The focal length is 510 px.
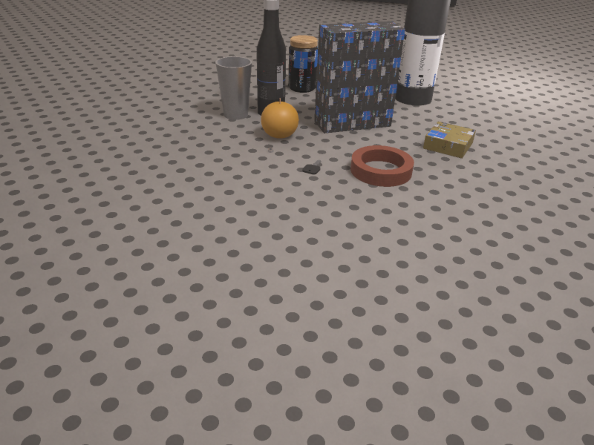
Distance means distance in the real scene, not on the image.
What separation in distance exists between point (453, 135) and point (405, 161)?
15.0 centimetres

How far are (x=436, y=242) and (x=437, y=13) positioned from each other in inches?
22.36

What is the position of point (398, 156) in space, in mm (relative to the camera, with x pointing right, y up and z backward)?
(182, 118, -910)

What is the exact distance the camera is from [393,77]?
100.1cm

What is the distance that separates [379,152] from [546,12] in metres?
1.552

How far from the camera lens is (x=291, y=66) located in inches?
46.56

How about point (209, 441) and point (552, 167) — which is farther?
point (552, 167)

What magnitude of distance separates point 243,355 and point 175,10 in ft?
5.396

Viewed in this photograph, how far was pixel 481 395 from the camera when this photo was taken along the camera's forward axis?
1.703ft

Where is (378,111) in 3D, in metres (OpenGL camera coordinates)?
(0.166, 0.226, -1.034)

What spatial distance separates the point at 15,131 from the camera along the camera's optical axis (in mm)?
993

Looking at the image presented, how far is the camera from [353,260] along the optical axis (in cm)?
69.3

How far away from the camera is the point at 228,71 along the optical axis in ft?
3.285

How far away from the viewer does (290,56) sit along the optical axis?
1173 millimetres

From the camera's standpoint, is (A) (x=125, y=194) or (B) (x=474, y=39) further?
(B) (x=474, y=39)

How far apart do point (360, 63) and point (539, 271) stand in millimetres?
505

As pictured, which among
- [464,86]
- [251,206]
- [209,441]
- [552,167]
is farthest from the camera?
[464,86]

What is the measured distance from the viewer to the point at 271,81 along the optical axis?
3.407 feet

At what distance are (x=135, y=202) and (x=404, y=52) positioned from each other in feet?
2.240

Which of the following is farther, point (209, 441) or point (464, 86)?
point (464, 86)

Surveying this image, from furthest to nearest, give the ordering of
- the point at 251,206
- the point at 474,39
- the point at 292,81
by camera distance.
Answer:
the point at 474,39 > the point at 292,81 > the point at 251,206

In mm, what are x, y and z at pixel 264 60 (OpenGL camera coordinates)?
(-65, 325, -1017)

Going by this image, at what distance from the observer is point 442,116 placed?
1.118 m
